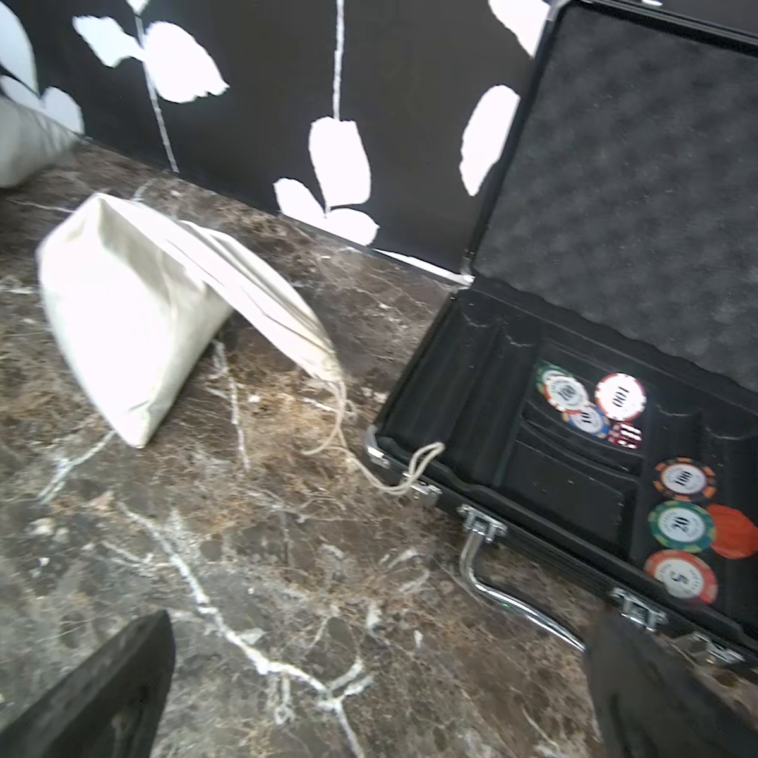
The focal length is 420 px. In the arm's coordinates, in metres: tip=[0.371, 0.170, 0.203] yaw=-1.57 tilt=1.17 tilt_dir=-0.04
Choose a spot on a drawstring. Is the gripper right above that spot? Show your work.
Drawstring: at (335, 443)
Spot straight below the gripper: (341, 717)
Gap right in the image ≈ -0.016 m
Gap up in the image ≈ 0.166 m
Image right, in the arm's axes = (cos(yaw), sin(yaw)) = (cos(-1.57), sin(-1.57)) = (0.001, -1.000)
Image up, in the arm's axes = (-sin(yaw), cos(yaw)) = (1.000, 0.001)
Move = gap right × image right + gap up × image up = -0.016 × (0.001, -1.000) + 0.166 × (1.000, 0.001) = (0.166, 0.016) m
Target = tip + move = (0.371, 0.170) + (0.166, 0.016) = (0.537, 0.186) m
Length of the move = √(0.166² + 0.016²) = 0.167 m
Lined up (within 0.02 m)? 0.167 ≥ 0.02, so no
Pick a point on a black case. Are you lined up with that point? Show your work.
Black case: at (727, 187)
Spot straight below the gripper: (341, 717)
Gap right in the image ≈ 0.255 m
Gap up in the image ≈ 0.284 m
Image right, in the arm's axes = (cos(yaw), sin(yaw)) = (cos(-1.57), sin(-1.57)) = (0.001, -1.000)
Image up, in the arm's axes = (-sin(yaw), cos(yaw)) = (1.000, 0.001)
Move = gap right × image right + gap up × image up = 0.255 × (0.001, -1.000) + 0.284 × (1.000, 0.001) = (0.284, -0.255) m
Target = tip + move = (0.371, 0.170) + (0.284, -0.255) = (0.655, -0.085) m
Length of the move = √(0.284² + (-0.255)²) = 0.382 m
Lined up (within 0.02 m)? 0.382 ≥ 0.02, so no
